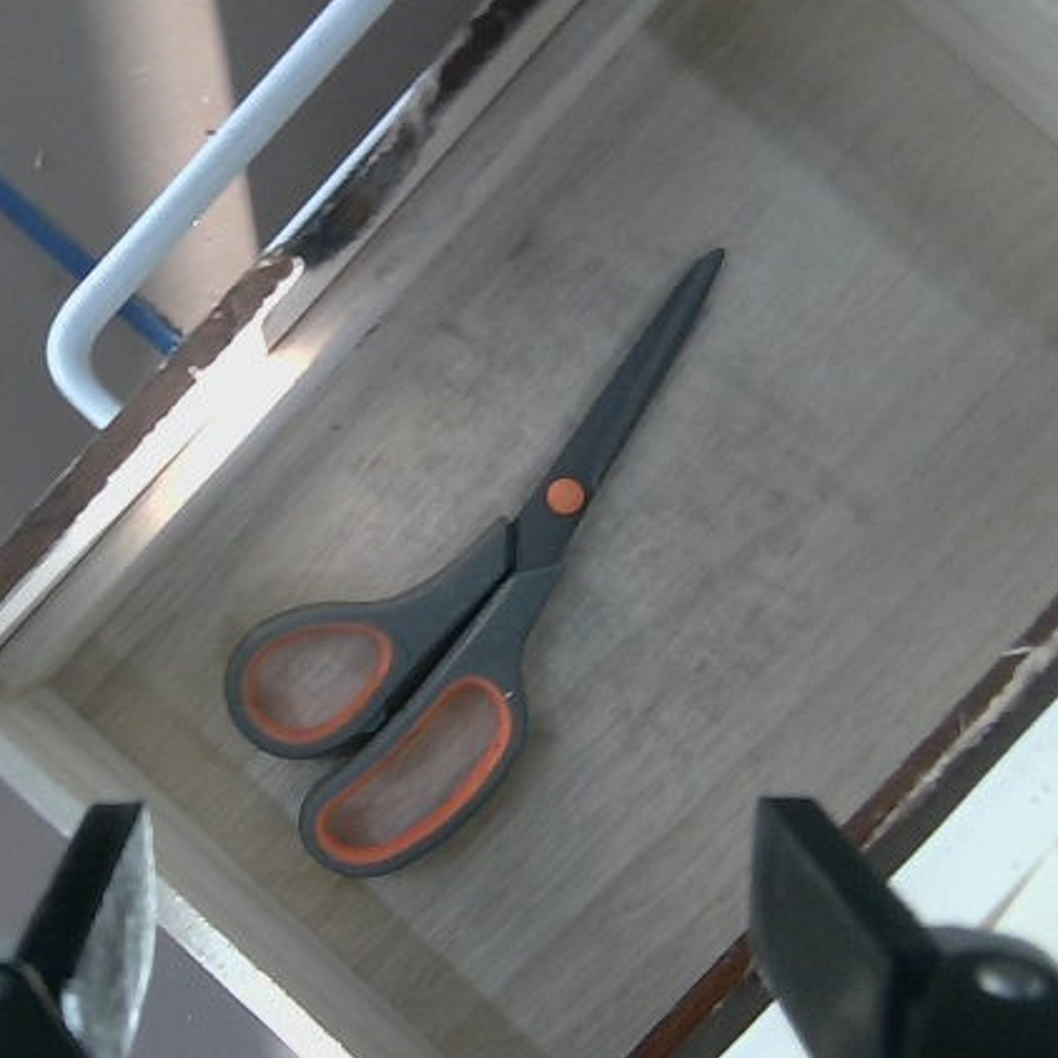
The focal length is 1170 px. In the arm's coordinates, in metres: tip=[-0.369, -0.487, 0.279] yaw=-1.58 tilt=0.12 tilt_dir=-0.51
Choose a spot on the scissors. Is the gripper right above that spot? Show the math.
Scissors: pixel (407, 678)
Where the gripper would land: (390, 618)
Offset right in the picture ≈ 0.005 m
Offset up in the picture ≈ -0.017 m
Picture right, in the arm's axes = (cos(yaw), sin(yaw)) = (cos(-1.58), sin(-1.58)) = (-0.009, -1.000)
Picture up, in the arm's axes = (-sin(yaw), cos(yaw)) = (1.000, -0.009)
Move = offset right × picture right + offset up × picture up = 0.005 × (-0.009, -1.000) + (-0.017) × (1.000, -0.009) = (-0.017, -0.005) m
New position = tip + move = (-0.369, -0.487) + (-0.017, -0.005) = (-0.386, -0.492) m
Length of the move = √((-0.017)² + (-0.005)²) = 0.018 m
Lined up (within 0.02 m)? 0.018 < 0.02, so yes
